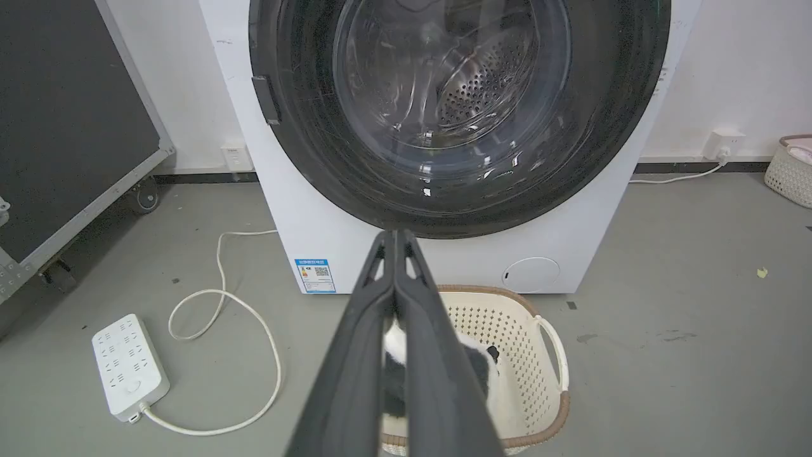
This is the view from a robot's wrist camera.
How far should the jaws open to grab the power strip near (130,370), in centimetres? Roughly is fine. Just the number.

11

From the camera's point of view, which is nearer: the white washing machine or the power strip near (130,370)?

white washing machine

